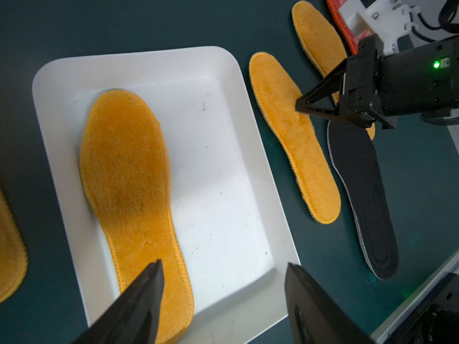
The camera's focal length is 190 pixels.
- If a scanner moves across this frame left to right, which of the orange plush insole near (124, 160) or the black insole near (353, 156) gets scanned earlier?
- The orange plush insole.
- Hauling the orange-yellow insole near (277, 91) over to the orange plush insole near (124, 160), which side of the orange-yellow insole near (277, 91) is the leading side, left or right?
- Left.
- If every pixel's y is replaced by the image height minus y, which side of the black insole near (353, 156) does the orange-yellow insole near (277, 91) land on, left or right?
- Left.
